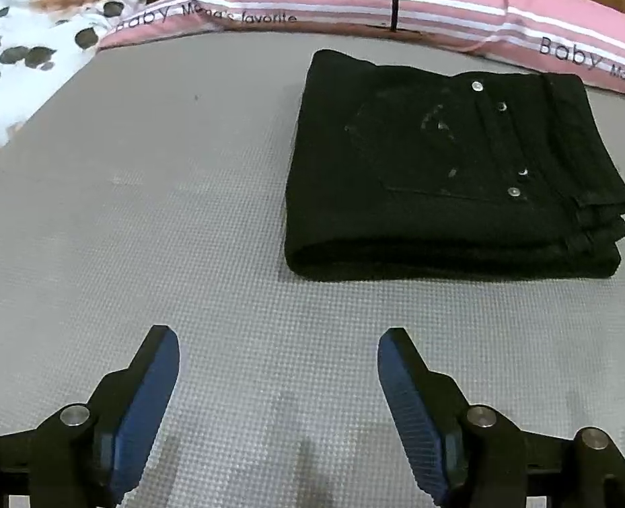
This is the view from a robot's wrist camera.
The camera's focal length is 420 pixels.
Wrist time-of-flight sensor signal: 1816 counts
**Question:** Figure out whether the surface at (13,12) or the surface at (81,298) is nearer the camera.
**Answer:** the surface at (81,298)

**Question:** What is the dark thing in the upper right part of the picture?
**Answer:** A folded black garment

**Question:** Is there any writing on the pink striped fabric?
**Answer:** Yes, the pink striped fabric has words printed on it.

**Question:** Tell me the distance between the camera and the surface at (443,7). Report lengths in centimetres.
**Answer:** 41.9 cm

**Question:** Next: depth of the point at pixel (18,26) minus depth of the grey mattress at pixel (139,255). Report lengths in centimetres.
**Answer:** 19.0 cm

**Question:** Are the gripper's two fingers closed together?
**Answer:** No, they're apart.

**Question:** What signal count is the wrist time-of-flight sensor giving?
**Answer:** 1816 counts

**Question:** farther from camera: the point at pixel (475,6) than the surface at (315,428)?
**Answer:** yes

